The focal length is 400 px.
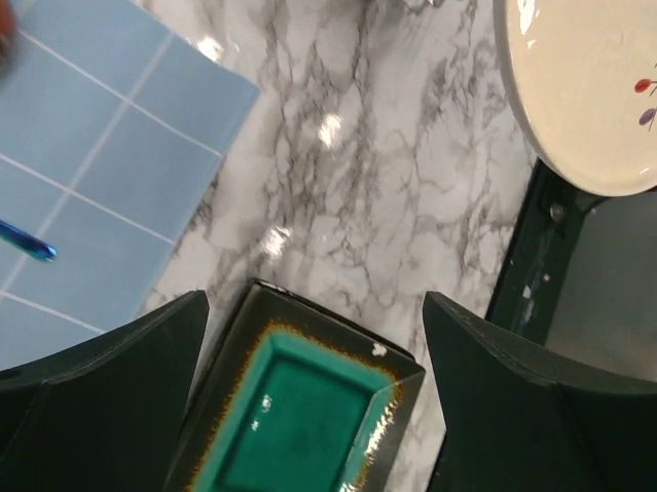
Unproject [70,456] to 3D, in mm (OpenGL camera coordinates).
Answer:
(-47, -39, -73)

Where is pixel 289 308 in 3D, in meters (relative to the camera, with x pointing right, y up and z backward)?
(-0.034, -0.054, -0.347)

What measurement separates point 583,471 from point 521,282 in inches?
21.57

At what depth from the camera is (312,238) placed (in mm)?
393

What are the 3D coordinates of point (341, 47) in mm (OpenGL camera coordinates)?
(14, 203, -411)

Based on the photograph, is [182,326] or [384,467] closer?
[182,326]

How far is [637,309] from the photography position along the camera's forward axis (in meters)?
0.721

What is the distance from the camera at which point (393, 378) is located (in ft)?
1.323

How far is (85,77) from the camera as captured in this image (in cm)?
29.8

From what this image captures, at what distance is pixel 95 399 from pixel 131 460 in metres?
0.024

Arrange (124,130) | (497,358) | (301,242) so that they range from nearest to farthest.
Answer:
(497,358)
(124,130)
(301,242)

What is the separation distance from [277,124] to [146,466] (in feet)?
1.056

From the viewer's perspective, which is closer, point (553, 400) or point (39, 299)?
point (553, 400)

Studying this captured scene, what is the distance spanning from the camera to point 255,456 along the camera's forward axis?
1.107 feet

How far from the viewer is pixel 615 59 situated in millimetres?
220

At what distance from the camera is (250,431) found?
33.6 centimetres

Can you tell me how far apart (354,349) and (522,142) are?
1.281 feet

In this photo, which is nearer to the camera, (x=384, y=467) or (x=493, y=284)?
(x=384, y=467)

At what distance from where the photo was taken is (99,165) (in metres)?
0.301

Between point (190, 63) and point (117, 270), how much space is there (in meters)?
0.179

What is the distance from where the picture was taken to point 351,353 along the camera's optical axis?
380 mm

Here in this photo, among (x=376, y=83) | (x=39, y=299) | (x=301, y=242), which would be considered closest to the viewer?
(x=39, y=299)

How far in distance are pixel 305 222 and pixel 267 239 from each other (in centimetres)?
4.3
